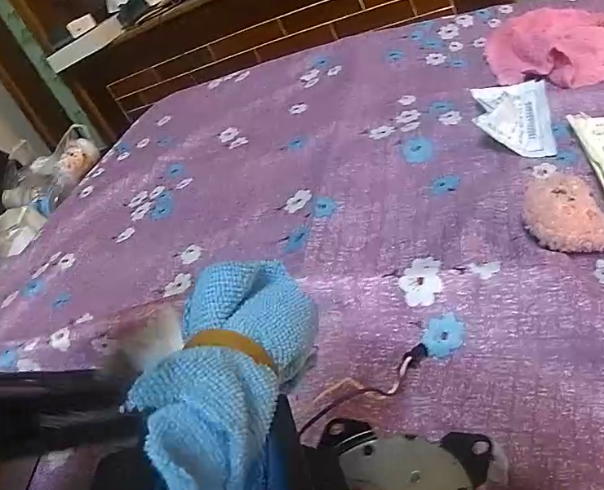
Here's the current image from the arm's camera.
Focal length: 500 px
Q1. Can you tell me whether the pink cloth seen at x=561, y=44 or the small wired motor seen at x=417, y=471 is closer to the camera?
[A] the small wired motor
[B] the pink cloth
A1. [A] the small wired motor

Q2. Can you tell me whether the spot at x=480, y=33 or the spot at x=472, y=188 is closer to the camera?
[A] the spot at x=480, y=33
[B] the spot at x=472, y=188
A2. [B] the spot at x=472, y=188

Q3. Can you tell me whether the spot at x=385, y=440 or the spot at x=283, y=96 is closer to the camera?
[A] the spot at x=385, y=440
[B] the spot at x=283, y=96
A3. [A] the spot at x=385, y=440

